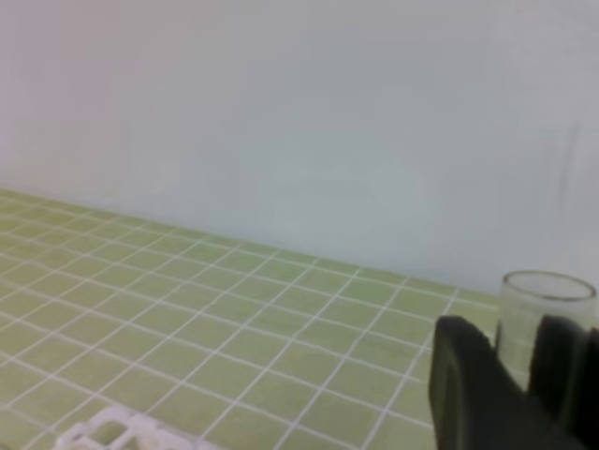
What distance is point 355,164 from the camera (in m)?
0.536

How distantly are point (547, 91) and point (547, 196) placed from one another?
8.4 centimetres

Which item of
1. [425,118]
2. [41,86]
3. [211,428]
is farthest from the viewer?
[41,86]

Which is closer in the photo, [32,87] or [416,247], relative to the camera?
[416,247]

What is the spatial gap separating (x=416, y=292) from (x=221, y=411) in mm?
220

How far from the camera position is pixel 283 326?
1.549ft

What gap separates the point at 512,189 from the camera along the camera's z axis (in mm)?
477

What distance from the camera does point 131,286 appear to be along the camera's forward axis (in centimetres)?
54.4

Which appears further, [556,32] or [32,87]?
[32,87]

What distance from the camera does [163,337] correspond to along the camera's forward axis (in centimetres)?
46.5

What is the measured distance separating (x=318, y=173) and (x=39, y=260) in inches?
12.09

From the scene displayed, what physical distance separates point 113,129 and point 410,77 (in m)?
0.361

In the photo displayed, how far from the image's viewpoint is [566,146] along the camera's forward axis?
17.44 inches

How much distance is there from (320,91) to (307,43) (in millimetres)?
43

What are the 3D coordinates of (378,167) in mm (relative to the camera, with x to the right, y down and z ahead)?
(82, -68, 525)

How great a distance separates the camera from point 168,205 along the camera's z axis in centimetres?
67.6

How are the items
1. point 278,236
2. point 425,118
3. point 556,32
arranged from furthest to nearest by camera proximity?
point 278,236
point 425,118
point 556,32

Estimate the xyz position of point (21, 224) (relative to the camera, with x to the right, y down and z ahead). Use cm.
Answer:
(-32.6, -2.0, 69.9)

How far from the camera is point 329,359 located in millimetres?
431

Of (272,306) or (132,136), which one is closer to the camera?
(272,306)

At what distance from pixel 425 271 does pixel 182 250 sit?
0.255 meters

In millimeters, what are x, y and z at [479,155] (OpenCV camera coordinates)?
(158, -72, 477)

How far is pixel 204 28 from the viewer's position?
1.813 ft
